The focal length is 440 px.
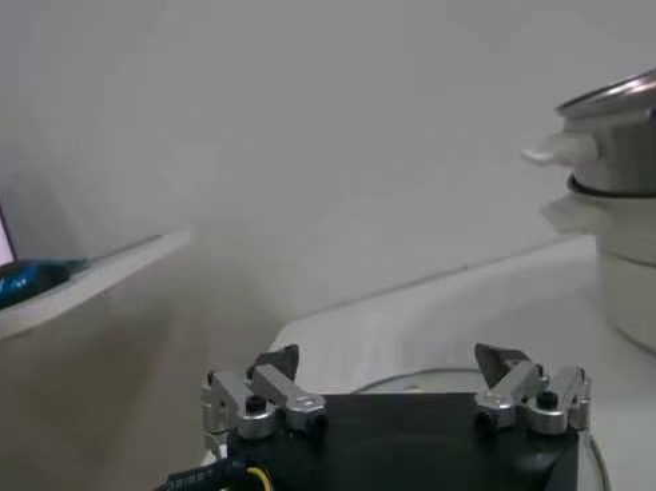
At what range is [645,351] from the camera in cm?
35.8

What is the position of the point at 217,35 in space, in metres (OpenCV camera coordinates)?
(-0.168, -0.320, 0.689)

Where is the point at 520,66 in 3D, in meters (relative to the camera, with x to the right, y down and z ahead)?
(0.282, -0.263, 0.627)

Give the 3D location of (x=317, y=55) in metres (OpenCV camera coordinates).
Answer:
(-0.015, -0.287, 0.672)

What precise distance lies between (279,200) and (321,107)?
0.164 metres

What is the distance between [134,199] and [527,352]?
2.175ft

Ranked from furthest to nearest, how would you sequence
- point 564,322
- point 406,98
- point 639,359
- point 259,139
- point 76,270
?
point 259,139 → point 406,98 → point 76,270 → point 564,322 → point 639,359

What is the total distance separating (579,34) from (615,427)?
55.1 centimetres

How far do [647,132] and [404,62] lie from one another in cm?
43.5

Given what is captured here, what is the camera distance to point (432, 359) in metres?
0.481

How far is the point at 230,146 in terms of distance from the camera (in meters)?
0.728

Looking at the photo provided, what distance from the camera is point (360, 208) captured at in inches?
28.36

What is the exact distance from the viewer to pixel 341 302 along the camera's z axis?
769 mm

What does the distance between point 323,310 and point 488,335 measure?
0.345 meters

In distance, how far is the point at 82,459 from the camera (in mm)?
943

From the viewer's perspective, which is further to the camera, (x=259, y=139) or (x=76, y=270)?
(x=259, y=139)

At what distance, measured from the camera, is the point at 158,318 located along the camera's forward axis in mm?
830

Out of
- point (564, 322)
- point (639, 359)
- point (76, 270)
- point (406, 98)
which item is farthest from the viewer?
point (406, 98)

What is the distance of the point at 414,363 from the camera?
0.485 meters

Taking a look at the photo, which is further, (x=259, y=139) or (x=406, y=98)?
(x=259, y=139)

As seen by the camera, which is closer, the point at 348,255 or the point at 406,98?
the point at 406,98

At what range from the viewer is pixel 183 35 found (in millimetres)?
697

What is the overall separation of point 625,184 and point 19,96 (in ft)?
2.894
